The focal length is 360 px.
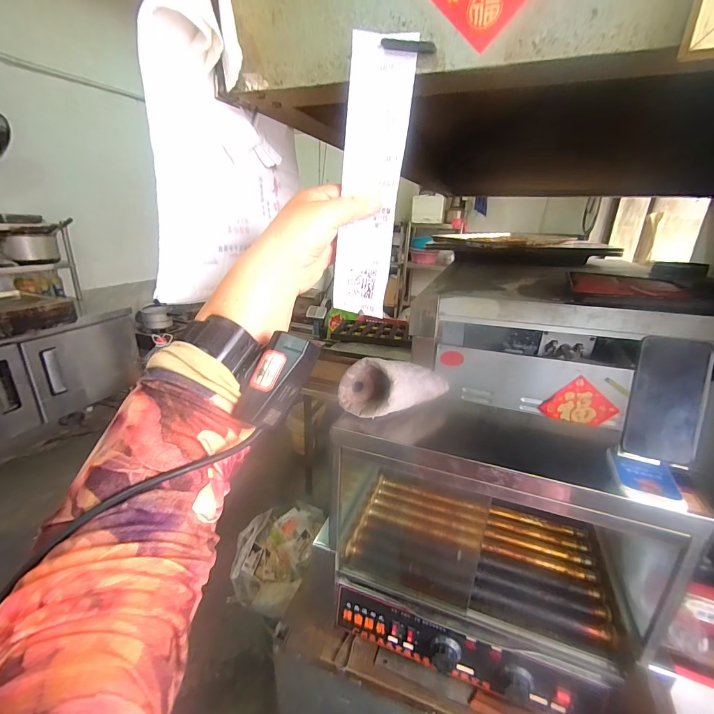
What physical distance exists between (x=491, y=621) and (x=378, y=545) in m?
0.231

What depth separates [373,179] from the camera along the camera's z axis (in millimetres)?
324

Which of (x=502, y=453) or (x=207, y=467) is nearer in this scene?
(x=207, y=467)

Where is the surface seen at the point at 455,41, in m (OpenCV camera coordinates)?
(0.076, -0.244, 0.276)

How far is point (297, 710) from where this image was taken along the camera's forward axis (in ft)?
2.591

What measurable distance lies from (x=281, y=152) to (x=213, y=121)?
4.50 inches

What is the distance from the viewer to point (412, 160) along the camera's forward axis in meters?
1.348

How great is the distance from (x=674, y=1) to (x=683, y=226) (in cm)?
213.0

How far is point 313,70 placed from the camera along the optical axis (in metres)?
0.320

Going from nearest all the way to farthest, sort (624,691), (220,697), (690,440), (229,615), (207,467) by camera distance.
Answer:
(207,467) → (690,440) → (624,691) → (220,697) → (229,615)

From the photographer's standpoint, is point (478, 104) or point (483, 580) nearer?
point (483, 580)

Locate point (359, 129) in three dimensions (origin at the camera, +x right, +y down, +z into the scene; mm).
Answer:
(3, -197, 309)

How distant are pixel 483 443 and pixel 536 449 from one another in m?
0.080

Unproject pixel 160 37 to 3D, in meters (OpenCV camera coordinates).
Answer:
(-0.162, -0.263, 0.296)

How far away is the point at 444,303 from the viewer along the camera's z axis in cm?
88.5

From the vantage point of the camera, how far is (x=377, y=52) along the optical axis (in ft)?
0.964

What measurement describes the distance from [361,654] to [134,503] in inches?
27.95

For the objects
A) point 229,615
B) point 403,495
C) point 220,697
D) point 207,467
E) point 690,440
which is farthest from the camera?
point 229,615

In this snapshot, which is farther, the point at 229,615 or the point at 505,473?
the point at 229,615

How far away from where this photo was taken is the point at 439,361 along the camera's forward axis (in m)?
0.929

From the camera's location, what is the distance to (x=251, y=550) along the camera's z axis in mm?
1240

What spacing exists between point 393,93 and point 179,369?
280 mm

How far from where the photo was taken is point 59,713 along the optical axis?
0.473ft
